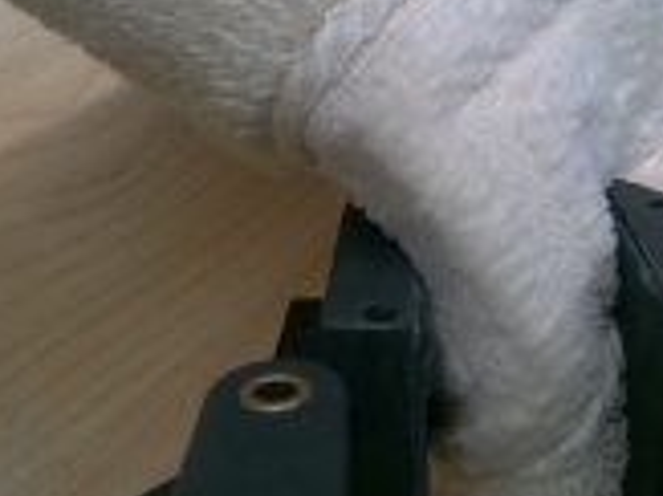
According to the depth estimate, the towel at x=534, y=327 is 8.5 centimetres from the camera.
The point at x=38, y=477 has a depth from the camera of 17.4 centimetres.
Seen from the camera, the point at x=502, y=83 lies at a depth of 8.7 centimetres.
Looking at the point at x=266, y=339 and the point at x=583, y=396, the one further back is the point at x=266, y=339.
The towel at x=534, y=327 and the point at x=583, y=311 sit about 0.6 centimetres from each other.
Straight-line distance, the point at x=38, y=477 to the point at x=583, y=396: 12.1 centimetres.
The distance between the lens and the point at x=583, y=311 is 8.8 centimetres.
